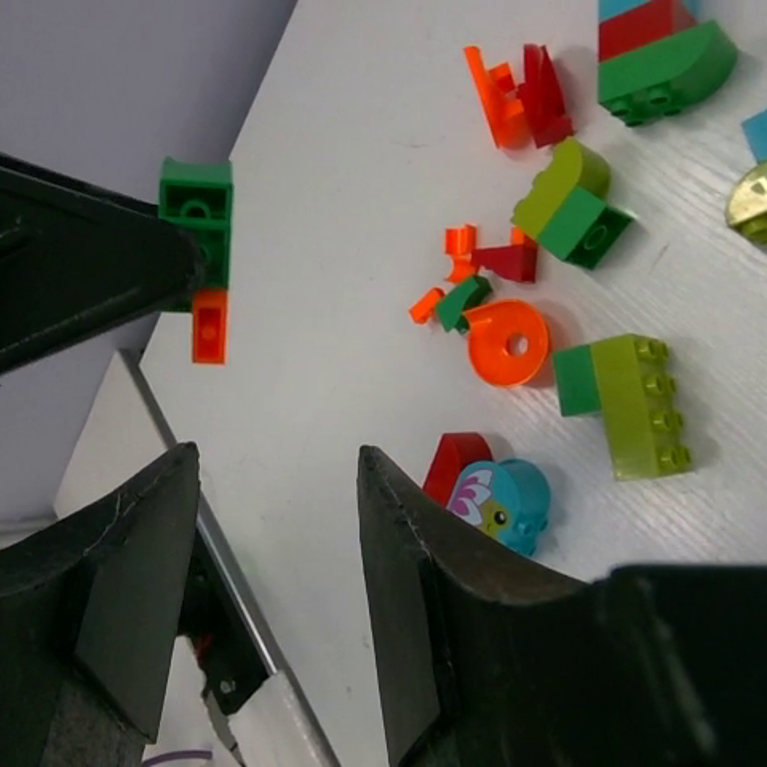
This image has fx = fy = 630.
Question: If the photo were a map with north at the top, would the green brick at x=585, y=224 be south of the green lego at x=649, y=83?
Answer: Yes.

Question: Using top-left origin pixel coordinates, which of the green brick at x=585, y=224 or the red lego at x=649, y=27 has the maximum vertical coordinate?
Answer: The green brick.

